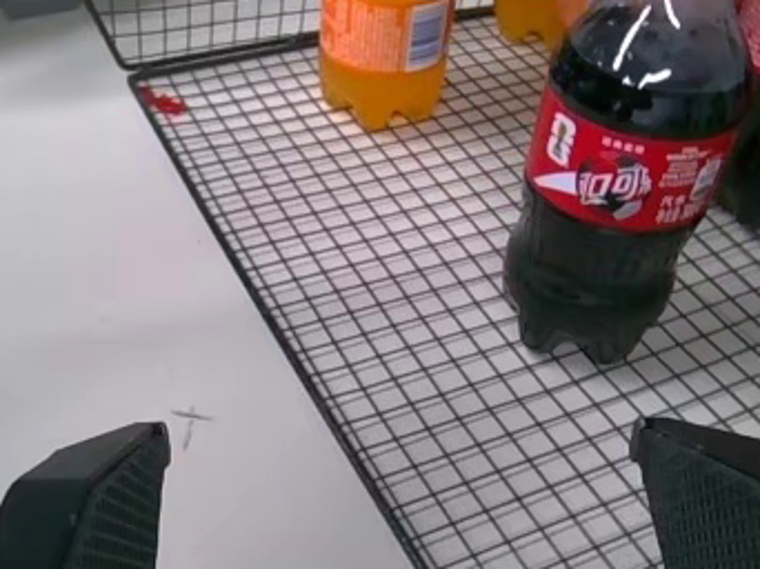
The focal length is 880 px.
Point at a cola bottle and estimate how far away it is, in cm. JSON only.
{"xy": [645, 94], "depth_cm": 25.4}
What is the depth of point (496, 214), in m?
0.380
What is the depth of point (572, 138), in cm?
27.1
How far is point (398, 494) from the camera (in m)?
0.279
